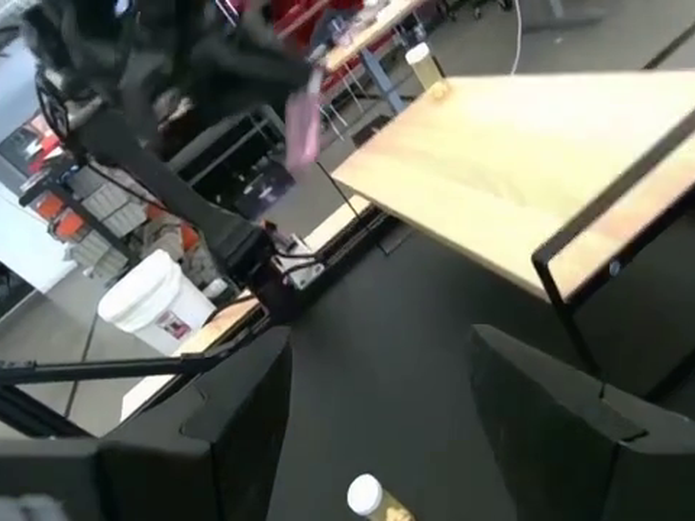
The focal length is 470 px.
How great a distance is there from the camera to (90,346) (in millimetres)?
3626

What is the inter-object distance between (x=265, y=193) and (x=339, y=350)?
323.7 cm

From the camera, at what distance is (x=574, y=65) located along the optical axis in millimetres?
2542

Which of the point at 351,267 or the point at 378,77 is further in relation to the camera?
the point at 378,77

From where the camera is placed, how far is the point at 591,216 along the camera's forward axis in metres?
0.24

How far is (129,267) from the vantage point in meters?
2.53

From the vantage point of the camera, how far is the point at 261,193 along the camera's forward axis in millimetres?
3678

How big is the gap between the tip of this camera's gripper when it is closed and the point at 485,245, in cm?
23.4

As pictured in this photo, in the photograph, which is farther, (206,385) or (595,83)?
(595,83)

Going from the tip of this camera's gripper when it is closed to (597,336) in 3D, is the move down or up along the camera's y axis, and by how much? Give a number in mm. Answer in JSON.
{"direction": "down", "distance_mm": 44}

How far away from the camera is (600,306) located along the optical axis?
16.31 inches

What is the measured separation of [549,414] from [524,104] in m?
0.42

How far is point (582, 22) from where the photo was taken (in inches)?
112.36

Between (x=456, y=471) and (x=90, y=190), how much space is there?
252.2cm

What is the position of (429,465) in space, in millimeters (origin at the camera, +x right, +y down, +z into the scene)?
(69, 174, 398)

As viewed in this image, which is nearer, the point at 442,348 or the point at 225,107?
the point at 225,107

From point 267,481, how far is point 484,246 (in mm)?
268

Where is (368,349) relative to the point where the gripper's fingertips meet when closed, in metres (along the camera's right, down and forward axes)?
(0.017, 0.085, 0.441)

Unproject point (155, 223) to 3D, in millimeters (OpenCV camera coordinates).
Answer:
(-1157, -223, 2788)

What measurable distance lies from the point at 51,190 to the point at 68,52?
7.407ft

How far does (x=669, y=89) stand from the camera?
12.95 inches

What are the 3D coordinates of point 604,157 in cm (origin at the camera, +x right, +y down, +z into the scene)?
(17.2, -6.9, 31.8)

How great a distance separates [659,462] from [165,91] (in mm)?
326

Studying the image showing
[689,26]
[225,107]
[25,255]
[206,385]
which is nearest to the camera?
[206,385]

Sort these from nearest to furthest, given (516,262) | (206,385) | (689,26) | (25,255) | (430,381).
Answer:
(206,385) → (516,262) → (430,381) → (689,26) → (25,255)

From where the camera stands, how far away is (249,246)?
0.65 meters

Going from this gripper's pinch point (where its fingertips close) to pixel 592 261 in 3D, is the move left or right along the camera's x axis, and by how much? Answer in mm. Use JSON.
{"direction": "right", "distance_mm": 128}
